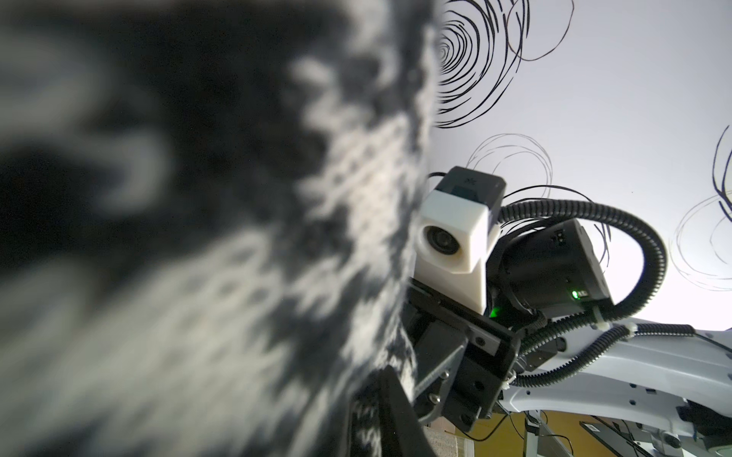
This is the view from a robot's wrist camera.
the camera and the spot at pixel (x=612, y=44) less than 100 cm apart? yes
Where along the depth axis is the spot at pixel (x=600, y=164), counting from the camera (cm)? around 54.1 cm
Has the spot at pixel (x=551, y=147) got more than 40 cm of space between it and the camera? yes
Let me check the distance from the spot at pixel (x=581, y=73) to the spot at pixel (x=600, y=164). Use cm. around 17.9 cm
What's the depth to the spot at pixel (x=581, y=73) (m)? around 0.516 m
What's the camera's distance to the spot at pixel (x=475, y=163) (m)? around 0.620 m
